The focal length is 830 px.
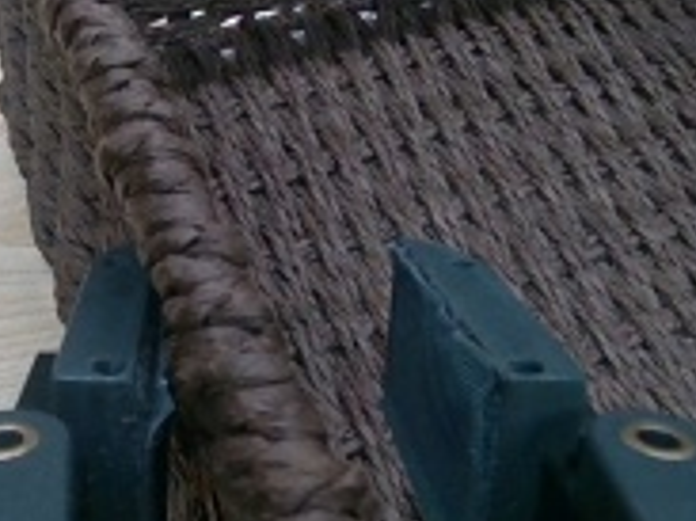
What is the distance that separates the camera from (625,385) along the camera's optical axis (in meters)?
0.223

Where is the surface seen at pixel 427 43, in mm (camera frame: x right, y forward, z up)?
(25, 282, 72)

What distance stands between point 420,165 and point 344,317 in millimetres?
60

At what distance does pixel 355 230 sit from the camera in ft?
0.770

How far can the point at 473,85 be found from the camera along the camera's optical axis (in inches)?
10.85

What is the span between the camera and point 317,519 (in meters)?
0.065

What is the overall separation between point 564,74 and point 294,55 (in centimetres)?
8.8

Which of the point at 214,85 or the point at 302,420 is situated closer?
the point at 302,420

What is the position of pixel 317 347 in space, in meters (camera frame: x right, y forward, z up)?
(-0.008, 0.210, -0.022)

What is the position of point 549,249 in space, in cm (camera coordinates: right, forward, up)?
(5.5, 24.5, 0.3)

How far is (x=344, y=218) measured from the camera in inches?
9.31

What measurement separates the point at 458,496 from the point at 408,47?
0.216m

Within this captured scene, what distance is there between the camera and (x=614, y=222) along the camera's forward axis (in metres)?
0.255

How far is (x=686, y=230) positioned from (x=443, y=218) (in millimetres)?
71

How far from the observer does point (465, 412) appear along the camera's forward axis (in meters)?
0.083

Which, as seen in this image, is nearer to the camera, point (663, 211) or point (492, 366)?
point (492, 366)

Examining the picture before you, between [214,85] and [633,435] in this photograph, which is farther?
[214,85]

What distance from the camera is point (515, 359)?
0.081m

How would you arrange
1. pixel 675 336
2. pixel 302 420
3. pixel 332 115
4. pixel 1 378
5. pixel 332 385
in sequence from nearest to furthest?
1. pixel 302 420
2. pixel 1 378
3. pixel 332 385
4. pixel 675 336
5. pixel 332 115

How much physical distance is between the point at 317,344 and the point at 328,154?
0.065 metres

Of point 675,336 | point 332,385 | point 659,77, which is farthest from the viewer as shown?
point 659,77

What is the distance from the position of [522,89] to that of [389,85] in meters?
0.043

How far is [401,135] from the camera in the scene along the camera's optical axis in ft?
0.849
